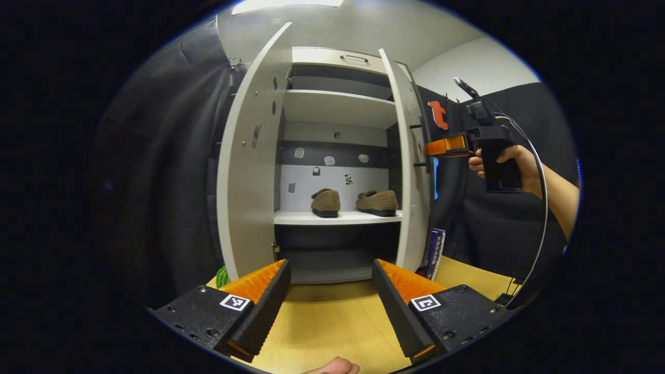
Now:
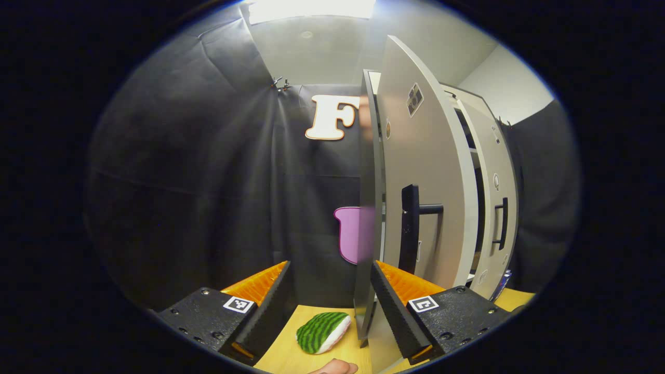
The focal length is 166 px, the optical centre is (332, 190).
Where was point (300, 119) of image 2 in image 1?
hidden
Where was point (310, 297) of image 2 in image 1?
hidden
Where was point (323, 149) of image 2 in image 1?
hidden
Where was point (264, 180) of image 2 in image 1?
[205, 137]
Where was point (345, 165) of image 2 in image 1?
hidden
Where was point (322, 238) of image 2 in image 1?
hidden
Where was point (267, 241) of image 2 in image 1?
[203, 187]
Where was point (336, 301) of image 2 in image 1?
hidden
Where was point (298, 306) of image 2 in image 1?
hidden
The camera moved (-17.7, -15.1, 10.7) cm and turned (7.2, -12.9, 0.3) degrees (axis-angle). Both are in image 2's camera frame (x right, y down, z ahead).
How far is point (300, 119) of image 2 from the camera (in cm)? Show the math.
Match in image 1: hidden, so can't triangulate
Depth ≈ 70.8 cm
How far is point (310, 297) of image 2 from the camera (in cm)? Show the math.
Match in image 1: hidden, so can't triangulate
Depth ≈ 64.4 cm
